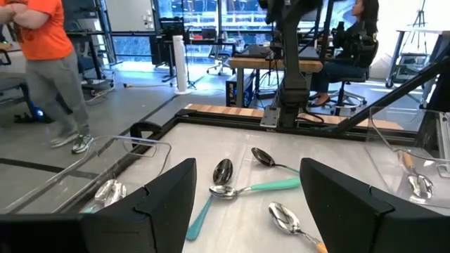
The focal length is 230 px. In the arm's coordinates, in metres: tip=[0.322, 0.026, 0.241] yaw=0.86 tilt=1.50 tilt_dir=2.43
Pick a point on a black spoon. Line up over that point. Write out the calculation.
Black spoon: at (261, 155)
Spot straight below the gripper: below the picture
Gap right in the picture ≈ 0.072 m
Gap up in the picture ≈ 0.381 m
Picture right, in the arm's axes = (cos(yaw), sin(yaw)) = (cos(0.86), sin(0.86)) = (0.652, 0.758)
Picture up, in the arm's axes = (-sin(yaw), cos(yaw)) = (-0.758, 0.652)
Move = gap right × picture right + gap up × picture up = 0.072 × (0.652, 0.758) + 0.381 × (-0.758, 0.652) = (-0.242, 0.303) m
Goal = tip + move = (0.322, 0.026) + (-0.242, 0.303) = (0.080, 0.329) m
Distance to move = √((-0.242)² + 0.303²) = 0.388 m
Lined up before the move (within 0.02 m)? 0.388 ≥ 0.02, so no
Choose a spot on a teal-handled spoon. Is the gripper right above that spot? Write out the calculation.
Teal-handled spoon: at (226, 192)
Spot straight below the gripper: below the picture
Gap right in the picture ≈ -0.012 m
Gap up in the picture ≈ 0.261 m
Picture right, in the arm's axes = (cos(yaw), sin(yaw)) = (cos(0.86), sin(0.86)) = (0.652, 0.758)
Picture up, in the arm's axes = (-sin(yaw), cos(yaw)) = (-0.758, 0.652)
Move = gap right × picture right + gap up × picture up = -0.012 × (0.652, 0.758) + 0.261 × (-0.758, 0.652) = (-0.206, 0.161) m
Goal = tip + move = (0.322, 0.026) + (-0.206, 0.161) = (0.116, 0.187) m
Distance to move = √((-0.206)² + 0.161²) = 0.261 m
Lined up (within 0.02 m)? 0.261 ≥ 0.02, so no
